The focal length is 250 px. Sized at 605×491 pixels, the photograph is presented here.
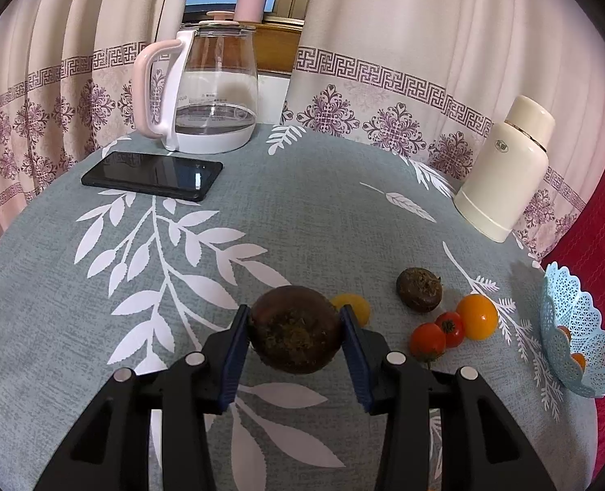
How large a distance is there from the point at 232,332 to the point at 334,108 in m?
0.504

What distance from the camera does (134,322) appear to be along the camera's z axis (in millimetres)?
125

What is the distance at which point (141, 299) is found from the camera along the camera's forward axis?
0.453 ft

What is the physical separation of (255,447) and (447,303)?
0.195 meters

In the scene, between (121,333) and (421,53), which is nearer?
(121,333)

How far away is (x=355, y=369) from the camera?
0.276 ft

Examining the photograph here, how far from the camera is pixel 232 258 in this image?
0.185m

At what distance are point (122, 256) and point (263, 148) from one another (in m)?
0.256

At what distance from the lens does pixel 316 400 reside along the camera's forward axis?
0.121 meters

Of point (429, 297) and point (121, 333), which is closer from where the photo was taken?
point (121, 333)

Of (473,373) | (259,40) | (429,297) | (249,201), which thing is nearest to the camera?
(473,373)

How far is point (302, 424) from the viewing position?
0.109m

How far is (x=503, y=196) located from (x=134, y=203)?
1.603 ft

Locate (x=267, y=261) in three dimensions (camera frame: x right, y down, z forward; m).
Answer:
(-0.027, 0.012, 0.190)

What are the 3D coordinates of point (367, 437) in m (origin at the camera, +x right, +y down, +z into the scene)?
(0.038, 0.108, 0.108)

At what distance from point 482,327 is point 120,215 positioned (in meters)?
0.329

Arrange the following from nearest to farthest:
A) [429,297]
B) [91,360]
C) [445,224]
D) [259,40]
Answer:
[91,360]
[429,297]
[445,224]
[259,40]

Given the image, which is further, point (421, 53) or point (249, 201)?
point (421, 53)

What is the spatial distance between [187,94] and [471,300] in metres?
0.388

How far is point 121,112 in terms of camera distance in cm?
38.9

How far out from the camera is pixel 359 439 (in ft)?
0.348

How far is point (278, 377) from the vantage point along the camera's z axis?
12.7 cm

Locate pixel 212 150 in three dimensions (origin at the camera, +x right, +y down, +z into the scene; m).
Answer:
(-0.121, -0.130, 0.306)
